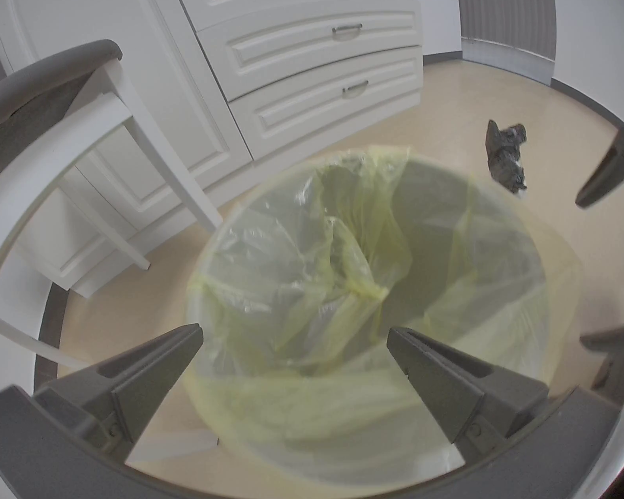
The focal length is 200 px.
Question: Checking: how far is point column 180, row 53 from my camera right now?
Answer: Roughly 10.3 in.

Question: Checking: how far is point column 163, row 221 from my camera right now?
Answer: Roughly 19.9 in.

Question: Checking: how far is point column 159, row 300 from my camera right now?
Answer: Roughly 16.8 in.

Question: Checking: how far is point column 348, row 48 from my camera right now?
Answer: Roughly 16.9 in.

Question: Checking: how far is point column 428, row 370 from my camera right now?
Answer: Roughly 2.5 in.

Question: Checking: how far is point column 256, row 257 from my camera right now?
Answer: Roughly 6.2 in.

